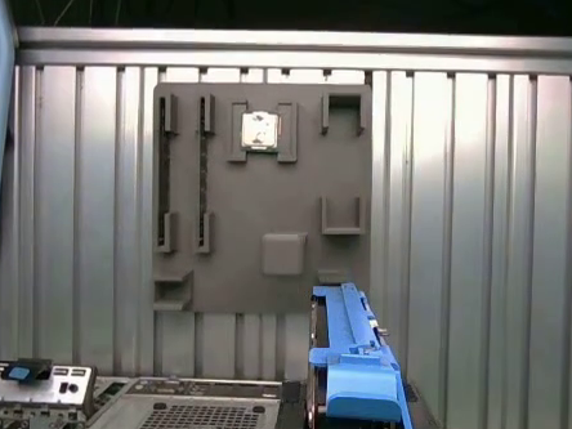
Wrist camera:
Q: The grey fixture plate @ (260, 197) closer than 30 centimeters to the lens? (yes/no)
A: No.
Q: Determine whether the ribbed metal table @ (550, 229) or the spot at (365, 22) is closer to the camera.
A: The ribbed metal table @ (550, 229).
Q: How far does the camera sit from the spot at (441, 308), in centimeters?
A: 48.3 centimeters.
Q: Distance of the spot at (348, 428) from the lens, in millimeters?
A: 124 millimeters.
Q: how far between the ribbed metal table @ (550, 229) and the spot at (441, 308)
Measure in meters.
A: 0.130 meters.
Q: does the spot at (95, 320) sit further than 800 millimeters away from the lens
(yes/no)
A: No.
